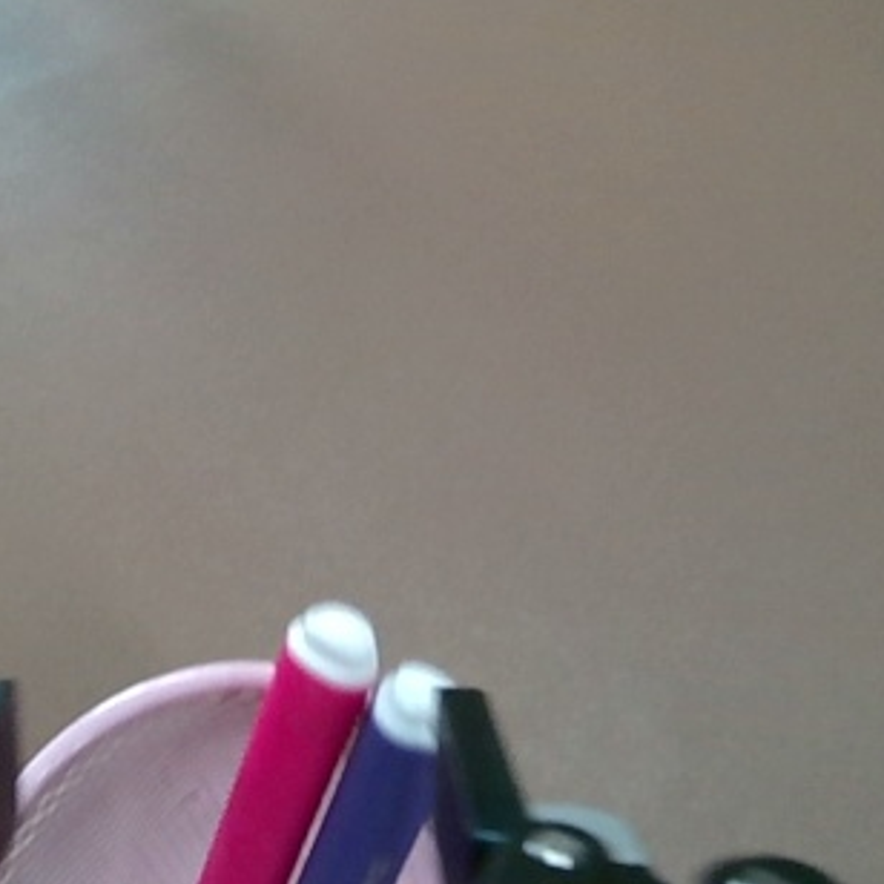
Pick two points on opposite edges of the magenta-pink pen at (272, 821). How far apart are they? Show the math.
Physical size ≈ 1.3 cm
Edges: (228, 805), (306, 834)
Size in the image = √((306 − 228)² + (834 − 805)²) = 83 px
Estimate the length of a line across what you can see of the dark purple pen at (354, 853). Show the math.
Physical size ≈ 1.4 cm
Edges: (316, 837), (400, 873)
Size in the image = √((400 − 316)² + (873 − 837)²) = 91 px
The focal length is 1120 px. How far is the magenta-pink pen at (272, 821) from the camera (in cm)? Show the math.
Depth = focal length × physical size / size in the image = 1120 × 1.3 / 83 = 17.5 cm
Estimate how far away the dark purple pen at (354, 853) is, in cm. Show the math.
Depth = focal length × physical size / size in the image = 1120 × 1.4 / 91 = 17.2 cm
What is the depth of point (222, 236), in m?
0.407
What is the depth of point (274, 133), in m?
0.444
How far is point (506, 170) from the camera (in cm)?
41.5
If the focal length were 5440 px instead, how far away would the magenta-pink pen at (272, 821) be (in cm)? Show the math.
Depth = focal length × physical size / size in the image = 5440 × 1.3 / 83 = 85.2 cm
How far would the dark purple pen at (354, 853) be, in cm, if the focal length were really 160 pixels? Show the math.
Depth = focal length × physical size / size in the image = 160 × 1.4 / 91 = 2.5 cm
